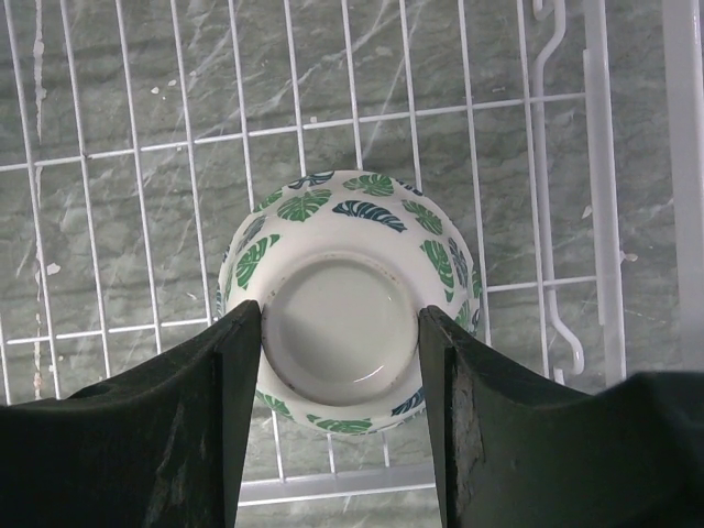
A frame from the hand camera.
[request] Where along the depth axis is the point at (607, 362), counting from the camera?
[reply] Approx. 24.5 cm
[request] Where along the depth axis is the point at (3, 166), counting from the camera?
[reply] Approx. 25.1 cm
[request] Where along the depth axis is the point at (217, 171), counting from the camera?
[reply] Approx. 24.7 cm
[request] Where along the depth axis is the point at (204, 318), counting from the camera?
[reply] Approx. 25.2 cm
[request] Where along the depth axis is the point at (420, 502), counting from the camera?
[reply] Approx. 25.3 cm
